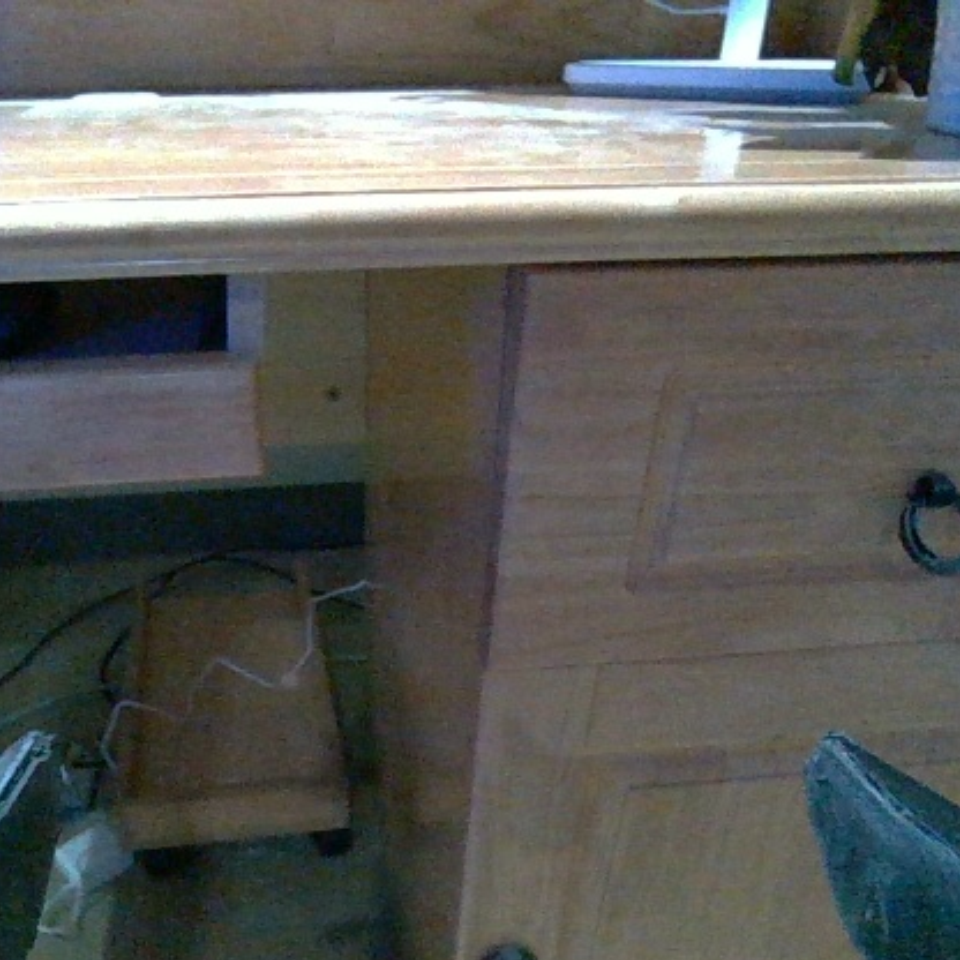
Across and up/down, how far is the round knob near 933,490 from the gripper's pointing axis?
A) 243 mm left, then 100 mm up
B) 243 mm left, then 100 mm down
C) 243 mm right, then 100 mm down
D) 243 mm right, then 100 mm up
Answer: C
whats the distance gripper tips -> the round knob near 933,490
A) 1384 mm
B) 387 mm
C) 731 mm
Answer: B
